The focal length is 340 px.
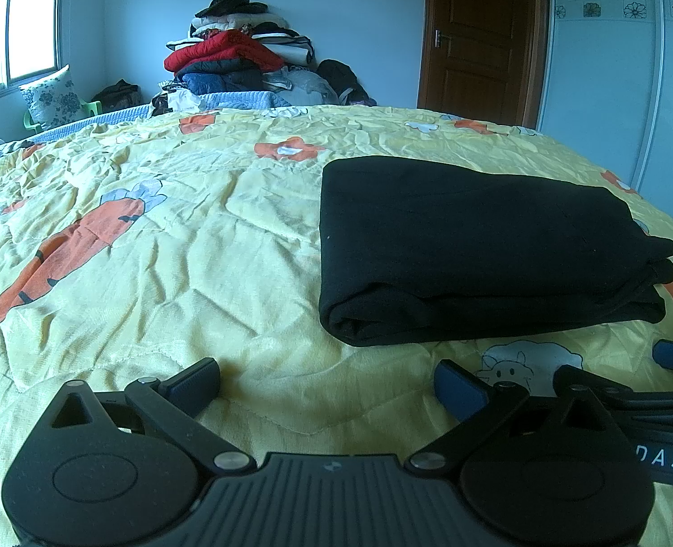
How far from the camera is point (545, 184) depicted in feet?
0.87

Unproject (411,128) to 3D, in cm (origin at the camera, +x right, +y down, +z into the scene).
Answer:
(13.4, -26.2, 55.3)

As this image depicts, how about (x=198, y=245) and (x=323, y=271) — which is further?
(x=198, y=245)

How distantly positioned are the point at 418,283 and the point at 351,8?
2641 mm

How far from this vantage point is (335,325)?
0.509ft

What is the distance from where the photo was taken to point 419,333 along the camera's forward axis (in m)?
0.16

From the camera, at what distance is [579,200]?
242mm

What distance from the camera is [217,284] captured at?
19.6cm

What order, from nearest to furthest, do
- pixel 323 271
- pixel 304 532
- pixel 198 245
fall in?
pixel 304 532
pixel 323 271
pixel 198 245

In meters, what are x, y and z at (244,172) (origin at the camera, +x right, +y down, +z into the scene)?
(-0.103, -0.113, 0.353)

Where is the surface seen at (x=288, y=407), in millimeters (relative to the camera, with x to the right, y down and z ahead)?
(-20, 56, 131)

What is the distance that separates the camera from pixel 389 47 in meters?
2.08

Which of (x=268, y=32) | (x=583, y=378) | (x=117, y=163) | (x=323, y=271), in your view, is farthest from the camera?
(x=268, y=32)

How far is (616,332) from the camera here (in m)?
0.16

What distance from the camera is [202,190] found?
31.2cm

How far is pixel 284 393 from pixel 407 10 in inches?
107.86

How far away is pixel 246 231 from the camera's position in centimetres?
24.8

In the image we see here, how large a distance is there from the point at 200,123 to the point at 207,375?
2.094 ft

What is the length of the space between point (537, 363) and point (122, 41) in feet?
11.02

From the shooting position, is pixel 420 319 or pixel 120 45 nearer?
pixel 420 319

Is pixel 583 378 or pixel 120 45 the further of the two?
pixel 120 45

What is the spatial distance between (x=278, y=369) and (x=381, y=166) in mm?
228

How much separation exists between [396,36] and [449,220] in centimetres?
254.7
